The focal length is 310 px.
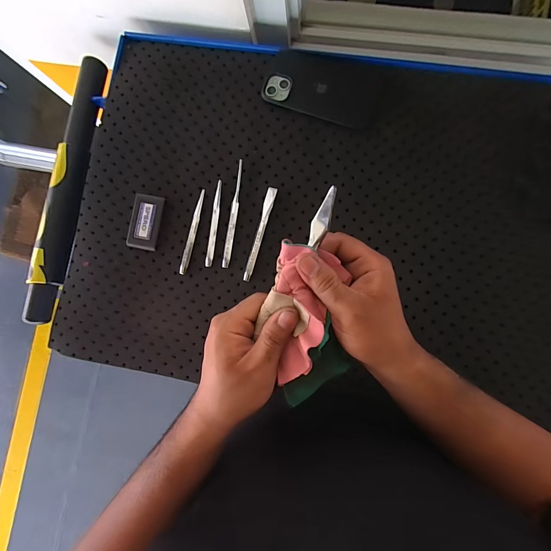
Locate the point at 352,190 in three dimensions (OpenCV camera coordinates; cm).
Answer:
(10.1, -11.0, 40.5)

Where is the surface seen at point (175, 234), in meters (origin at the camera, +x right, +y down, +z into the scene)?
(-0.141, -0.058, 0.435)

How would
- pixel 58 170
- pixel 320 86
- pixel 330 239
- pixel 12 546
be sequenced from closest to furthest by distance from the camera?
pixel 330 239, pixel 320 86, pixel 58 170, pixel 12 546

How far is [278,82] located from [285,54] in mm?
45

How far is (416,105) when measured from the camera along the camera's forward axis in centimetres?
40.9

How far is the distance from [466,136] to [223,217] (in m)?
0.333

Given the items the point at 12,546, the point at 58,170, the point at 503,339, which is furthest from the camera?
the point at 12,546

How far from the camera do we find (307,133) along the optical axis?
0.422 m

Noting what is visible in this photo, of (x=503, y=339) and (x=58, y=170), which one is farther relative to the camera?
(x=58, y=170)

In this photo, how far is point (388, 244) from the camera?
1.285 feet

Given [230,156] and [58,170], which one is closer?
[230,156]

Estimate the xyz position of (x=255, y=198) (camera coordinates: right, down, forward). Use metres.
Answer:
(-0.028, -0.106, 0.427)

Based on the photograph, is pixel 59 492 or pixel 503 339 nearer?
pixel 503 339

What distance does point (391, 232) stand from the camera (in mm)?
394

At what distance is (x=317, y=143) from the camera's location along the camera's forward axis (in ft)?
1.381

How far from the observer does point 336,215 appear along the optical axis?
0.405 metres

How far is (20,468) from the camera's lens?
4.965 ft

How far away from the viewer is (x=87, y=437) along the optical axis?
1519 mm

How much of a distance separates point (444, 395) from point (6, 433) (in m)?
2.320

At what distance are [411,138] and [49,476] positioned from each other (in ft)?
6.760

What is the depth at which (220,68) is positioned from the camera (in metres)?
0.444

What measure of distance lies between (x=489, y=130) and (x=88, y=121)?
23.68 inches

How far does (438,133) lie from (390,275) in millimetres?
265
